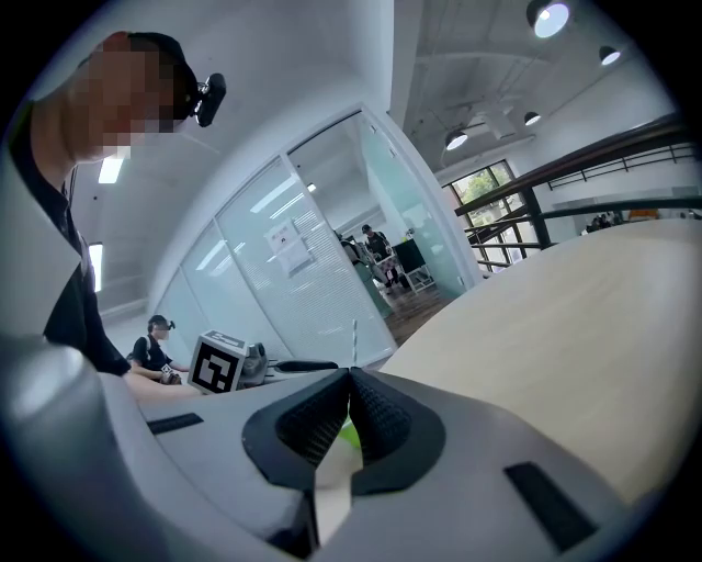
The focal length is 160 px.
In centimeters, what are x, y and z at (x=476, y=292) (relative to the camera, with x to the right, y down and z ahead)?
(35.3, 2.1, 40.3)

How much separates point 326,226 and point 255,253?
0.831 m

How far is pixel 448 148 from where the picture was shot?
2.668 m

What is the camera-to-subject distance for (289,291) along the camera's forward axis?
1655 mm

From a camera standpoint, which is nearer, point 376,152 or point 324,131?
point 324,131

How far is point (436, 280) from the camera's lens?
2.254 m

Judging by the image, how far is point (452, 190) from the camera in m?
4.363

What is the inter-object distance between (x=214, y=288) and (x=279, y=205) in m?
1.364

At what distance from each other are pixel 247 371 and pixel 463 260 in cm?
168.6

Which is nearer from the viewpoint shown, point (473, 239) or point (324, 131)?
point (324, 131)

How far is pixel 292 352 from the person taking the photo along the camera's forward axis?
181.7 centimetres

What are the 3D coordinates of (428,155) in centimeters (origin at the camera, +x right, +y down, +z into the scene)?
(196.8, -330.6, 337.7)

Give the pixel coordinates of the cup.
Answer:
(347,434)

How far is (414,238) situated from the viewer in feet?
7.324

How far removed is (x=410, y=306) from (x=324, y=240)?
1733mm

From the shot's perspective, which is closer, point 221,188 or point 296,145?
point 296,145

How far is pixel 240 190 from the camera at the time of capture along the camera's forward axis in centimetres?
148.2

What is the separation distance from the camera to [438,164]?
3.548 m
